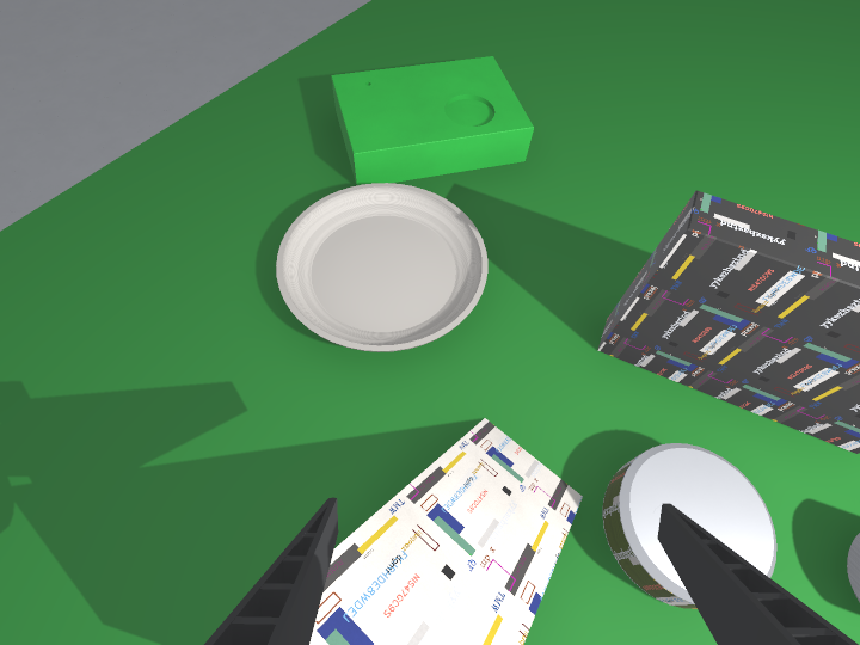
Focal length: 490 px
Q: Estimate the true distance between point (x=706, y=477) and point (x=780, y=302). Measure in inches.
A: 4.1
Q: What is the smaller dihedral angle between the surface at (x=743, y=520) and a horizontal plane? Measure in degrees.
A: 0
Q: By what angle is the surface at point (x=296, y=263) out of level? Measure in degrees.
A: 32
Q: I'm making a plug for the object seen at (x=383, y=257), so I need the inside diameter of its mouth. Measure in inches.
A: 5.8
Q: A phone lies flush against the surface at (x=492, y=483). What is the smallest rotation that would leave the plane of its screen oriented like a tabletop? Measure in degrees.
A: 42
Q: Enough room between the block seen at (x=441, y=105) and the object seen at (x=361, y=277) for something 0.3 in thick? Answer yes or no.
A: yes
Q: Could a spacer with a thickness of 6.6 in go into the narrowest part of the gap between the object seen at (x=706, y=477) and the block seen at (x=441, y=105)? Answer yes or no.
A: yes
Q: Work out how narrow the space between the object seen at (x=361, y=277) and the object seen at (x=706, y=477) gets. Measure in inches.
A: 5.4
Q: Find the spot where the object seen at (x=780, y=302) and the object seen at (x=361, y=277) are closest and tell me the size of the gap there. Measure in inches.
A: 3.6
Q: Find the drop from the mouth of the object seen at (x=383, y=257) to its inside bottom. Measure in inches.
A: 0.6
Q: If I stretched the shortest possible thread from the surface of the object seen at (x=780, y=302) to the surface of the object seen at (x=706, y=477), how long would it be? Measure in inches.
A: 2.2
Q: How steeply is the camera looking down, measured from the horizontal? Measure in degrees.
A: 59
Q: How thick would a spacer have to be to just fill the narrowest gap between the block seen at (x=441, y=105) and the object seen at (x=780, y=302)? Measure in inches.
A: 6.9
